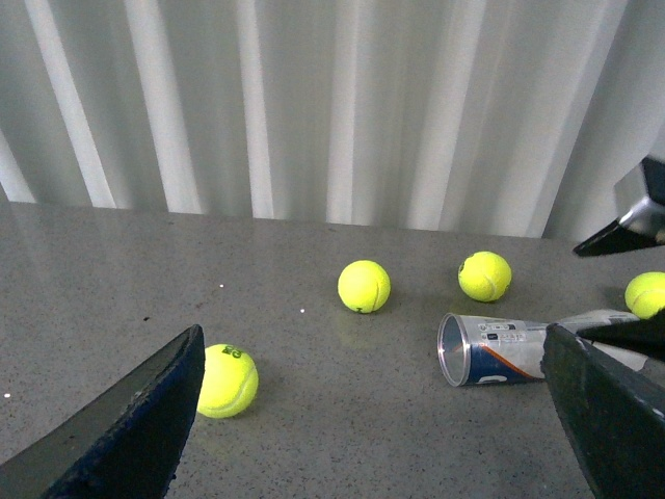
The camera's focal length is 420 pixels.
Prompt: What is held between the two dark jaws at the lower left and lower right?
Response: Nothing

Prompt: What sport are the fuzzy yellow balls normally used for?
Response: Playing tennis

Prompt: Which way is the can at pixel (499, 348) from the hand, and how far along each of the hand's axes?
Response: Right by 15.3 cm, down by 20.7 cm and forward by 22.2 cm.

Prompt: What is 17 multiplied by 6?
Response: 102

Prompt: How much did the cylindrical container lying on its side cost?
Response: Can't tell from the photo

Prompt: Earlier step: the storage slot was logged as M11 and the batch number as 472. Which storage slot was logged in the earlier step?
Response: The storage slot was logged as M11.

